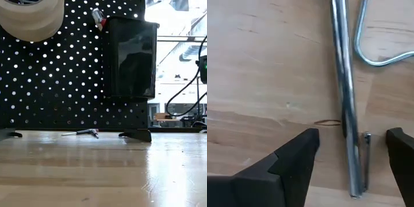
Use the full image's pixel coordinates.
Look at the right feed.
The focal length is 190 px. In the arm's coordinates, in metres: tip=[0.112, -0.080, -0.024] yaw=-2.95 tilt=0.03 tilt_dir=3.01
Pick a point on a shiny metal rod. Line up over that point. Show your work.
Shiny metal rod: pixel (345, 86)
Spot straight below the gripper: (350, 136)
Gap right in the image ~ -0.006 m
Gap up in the image ~ 0.033 m
Image right, in the arm's axes = (cos(yaw), sin(yaw)) = (cos(-2.95), sin(-2.95)) = (-0.982, -0.190)
Image up, in the arm's axes = (-sin(yaw), cos(yaw)) = (0.190, -0.982)
Move = gap right * image right + gap up * image up = -0.006 * (-0.982, -0.190) + 0.033 * (0.190, -0.982) = (0.012, -0.031) m
Goal = tip + move = (0.112, -0.080) + (0.012, -0.031) = (0.124, -0.111) m
Distance to move = sqrt(0.012**2 + (-0.031)**2) = 0.033 m
Lined up before the move (within 0.02 m)? 0.033 >= 0.02, so no
